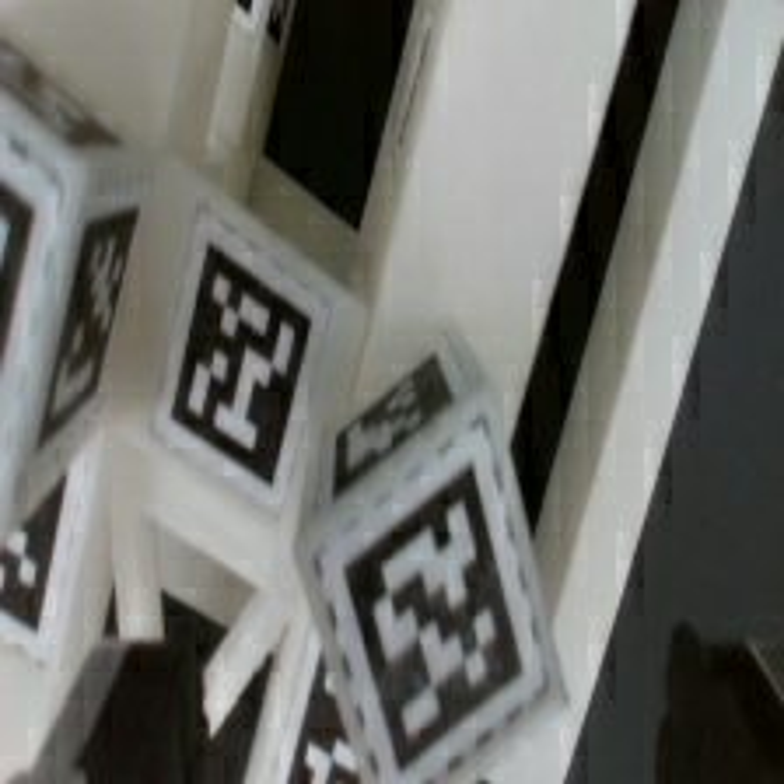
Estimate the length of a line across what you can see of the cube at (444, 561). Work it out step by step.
True span ~ 2.9 cm
Edges: (308, 593), (526, 543)
Span in pixels = sqrt((526 - 308)**2 + (593 - 543)**2) = 224 px
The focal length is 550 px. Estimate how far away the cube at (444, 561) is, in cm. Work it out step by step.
Depth = focal length * true span / span in pixels = 550 * 2.9 / 224 = 7.1 cm
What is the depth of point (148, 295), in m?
0.092
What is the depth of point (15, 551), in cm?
9.5
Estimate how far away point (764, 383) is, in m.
0.218
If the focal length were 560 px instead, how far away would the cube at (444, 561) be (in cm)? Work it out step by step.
Depth = focal length * true span / span in pixels = 560 * 2.9 / 224 = 7.2 cm
